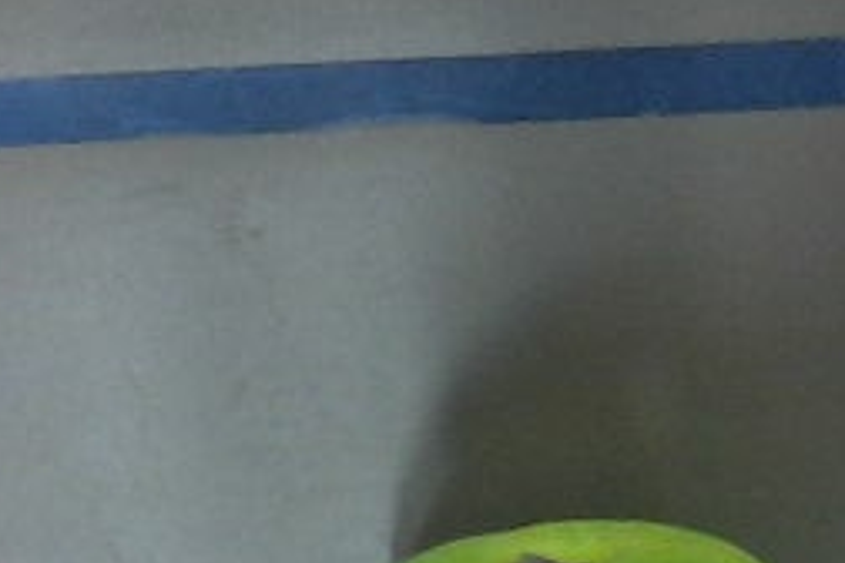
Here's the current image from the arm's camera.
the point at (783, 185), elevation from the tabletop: 0 mm.
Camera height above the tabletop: 235 mm.
